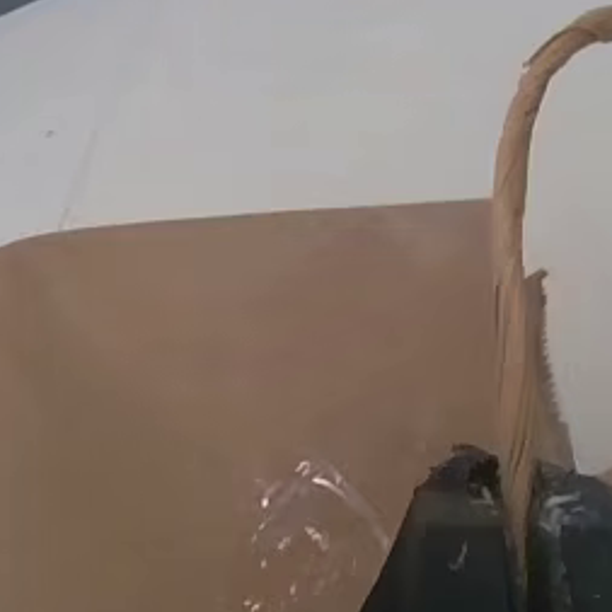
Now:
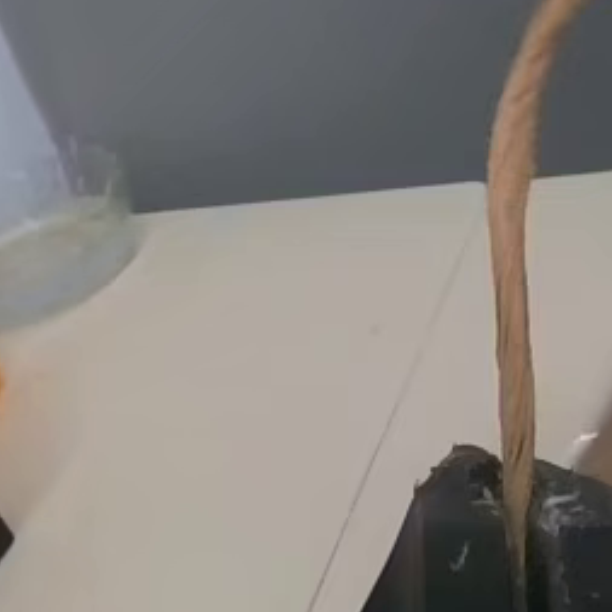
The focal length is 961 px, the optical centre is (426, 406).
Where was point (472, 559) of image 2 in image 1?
on the gripper
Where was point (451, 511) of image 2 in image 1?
on the gripper
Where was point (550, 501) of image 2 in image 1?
on the gripper
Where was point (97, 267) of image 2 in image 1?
out of view
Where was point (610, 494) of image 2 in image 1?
on the gripper
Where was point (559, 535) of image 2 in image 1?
on the gripper
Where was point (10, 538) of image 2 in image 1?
out of view
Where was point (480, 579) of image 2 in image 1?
on the gripper
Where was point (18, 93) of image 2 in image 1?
out of view
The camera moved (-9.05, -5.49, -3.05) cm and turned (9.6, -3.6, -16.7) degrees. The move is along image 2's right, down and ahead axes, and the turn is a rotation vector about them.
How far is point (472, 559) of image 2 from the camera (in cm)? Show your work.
In image 1: it moves with the camera, so can't triangulate
Depth by eye ≈ 7.3 cm
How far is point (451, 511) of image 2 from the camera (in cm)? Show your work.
In image 1: it moves with the camera, so can't triangulate
Depth by eye ≈ 7.8 cm
